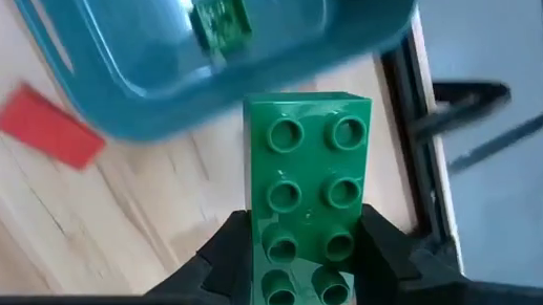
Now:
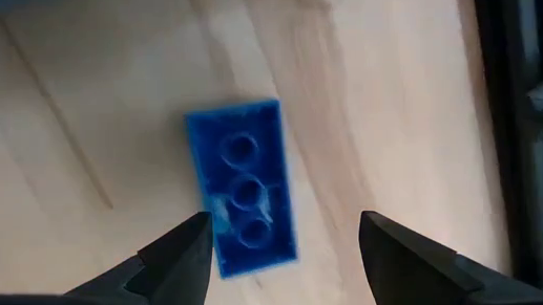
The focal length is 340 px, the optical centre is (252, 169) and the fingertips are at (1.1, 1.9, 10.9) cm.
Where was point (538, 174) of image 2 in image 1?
[421, 163]
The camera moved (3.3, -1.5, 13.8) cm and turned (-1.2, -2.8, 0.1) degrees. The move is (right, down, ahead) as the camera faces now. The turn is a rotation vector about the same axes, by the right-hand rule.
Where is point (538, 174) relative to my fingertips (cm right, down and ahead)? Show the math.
Same point in image 1: (421, 163)
Lens distortion: small
Corrected for the turn = (421, 163) rotated by (1.2, 2.8, -0.1) degrees = (442, 155)
Parallax in x = 442 - 538 = -96 px
Pixels from centre = 442 - 252 = 190 px
Depth = (focal length * move right - pixels from centre * move ahead) / parallax = (340 * 3.3 - 190 * 13.8) / (-96) = (1122 - 2622) / (-96) = -1500 / (-96) = 15.6 cm
Right of the camera ~ 13.3 cm
Down from the camera ~ 0.3 cm
Offset = (right, down, depth) - fingertips = (13.3, 0.3, 15.6) - (1.1, 1.9, 10.9) = (12.2, -1.6, 4.7) cm
Between the fingers? no
